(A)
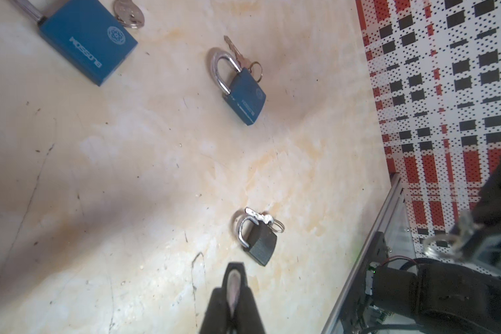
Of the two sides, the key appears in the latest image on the left.
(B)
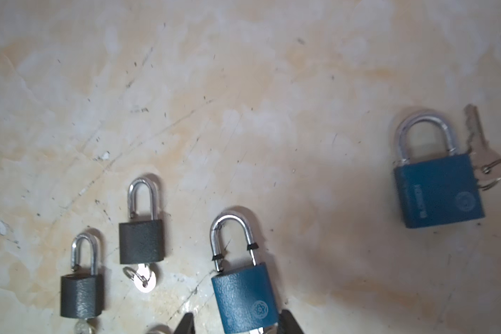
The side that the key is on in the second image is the right.
